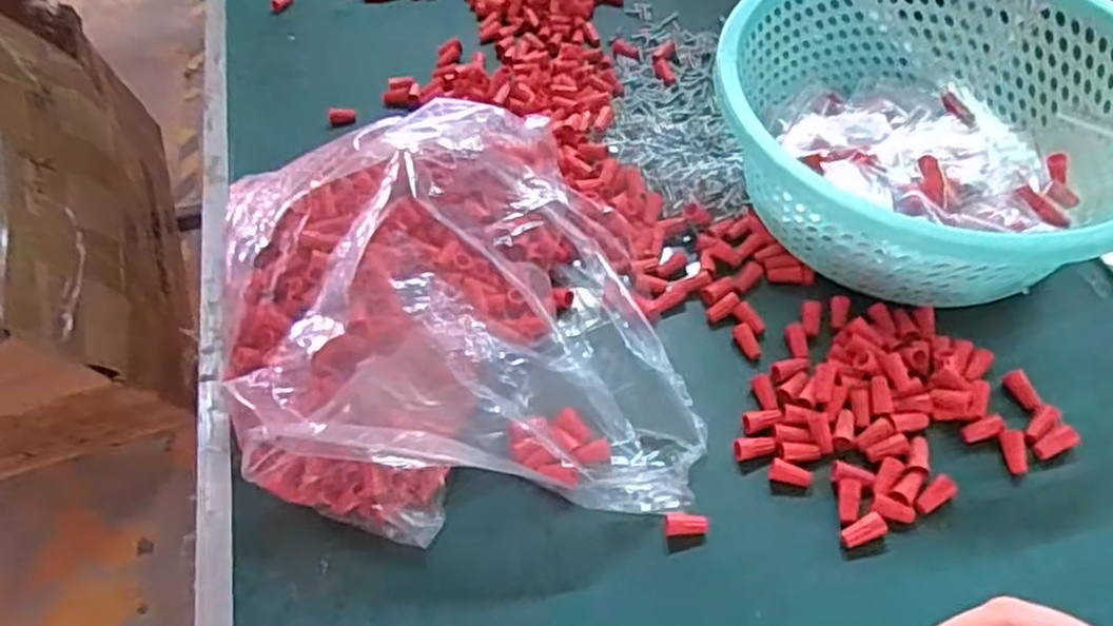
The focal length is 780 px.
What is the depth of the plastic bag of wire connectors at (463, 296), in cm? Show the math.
Edges: (224, 390), (688, 390)
Real span ≈ 28.4 cm
Span in the image = 688 - 224 = 464 px
Distance = focal length * real span / span in the image = 780 * 28.4 / 464 = 47.7 cm
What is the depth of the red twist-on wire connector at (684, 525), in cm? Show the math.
Edges: (665, 525), (709, 525)
Real span ≈ 2.4 cm
Span in the image = 709 - 665 = 44 px
Distance = focal length * real span / span in the image = 780 * 2.4 / 44 = 42.5 cm
